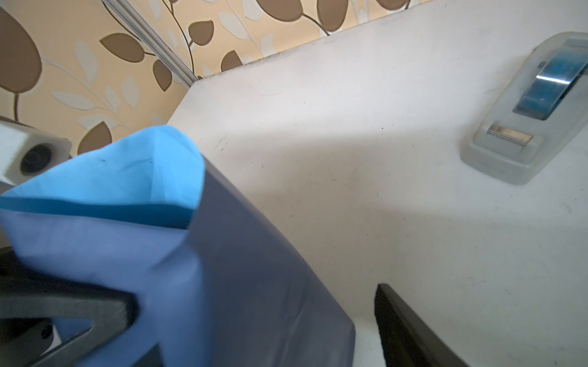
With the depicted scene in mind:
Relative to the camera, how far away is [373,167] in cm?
24.1

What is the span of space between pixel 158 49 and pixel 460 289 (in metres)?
0.86

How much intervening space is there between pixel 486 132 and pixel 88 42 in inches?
32.12

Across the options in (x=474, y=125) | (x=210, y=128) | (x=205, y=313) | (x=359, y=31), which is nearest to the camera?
(x=205, y=313)

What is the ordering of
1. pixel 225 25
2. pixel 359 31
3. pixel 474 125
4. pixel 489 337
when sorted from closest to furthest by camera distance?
pixel 489 337 → pixel 474 125 → pixel 359 31 → pixel 225 25

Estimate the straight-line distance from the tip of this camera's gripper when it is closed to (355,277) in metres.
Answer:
0.12

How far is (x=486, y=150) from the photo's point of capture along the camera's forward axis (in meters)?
0.17

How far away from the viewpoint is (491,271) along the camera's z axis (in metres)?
0.16

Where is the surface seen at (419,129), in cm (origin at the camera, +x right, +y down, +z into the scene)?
(13.7, -5.3, 23.8)

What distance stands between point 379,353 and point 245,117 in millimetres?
406

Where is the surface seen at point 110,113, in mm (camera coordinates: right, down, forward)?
(-514, -166, 554)

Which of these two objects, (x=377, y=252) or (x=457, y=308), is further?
(x=377, y=252)

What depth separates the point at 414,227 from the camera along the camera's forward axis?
0.632 feet

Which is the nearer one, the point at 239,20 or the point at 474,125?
the point at 474,125

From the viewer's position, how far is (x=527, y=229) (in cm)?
15.8

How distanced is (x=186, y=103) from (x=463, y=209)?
69.7 cm

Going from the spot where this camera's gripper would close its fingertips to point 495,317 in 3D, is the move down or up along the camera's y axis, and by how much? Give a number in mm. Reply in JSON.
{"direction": "down", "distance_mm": 41}

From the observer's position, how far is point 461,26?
0.950 feet

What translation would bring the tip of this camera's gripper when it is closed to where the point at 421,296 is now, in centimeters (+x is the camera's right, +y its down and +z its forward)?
(10.0, 3.9, 7.3)

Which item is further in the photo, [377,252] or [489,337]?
[377,252]

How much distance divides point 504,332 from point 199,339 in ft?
0.63

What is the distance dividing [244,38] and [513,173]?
0.60m

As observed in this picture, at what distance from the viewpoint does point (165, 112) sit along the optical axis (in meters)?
0.67

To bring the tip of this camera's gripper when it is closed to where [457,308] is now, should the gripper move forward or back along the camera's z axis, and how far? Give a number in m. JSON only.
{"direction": "forward", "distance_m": 0.061}

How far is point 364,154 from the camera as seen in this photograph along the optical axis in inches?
10.05

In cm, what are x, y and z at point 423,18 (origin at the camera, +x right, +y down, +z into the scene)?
(20.1, -24.6, 33.5)

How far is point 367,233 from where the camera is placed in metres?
0.21
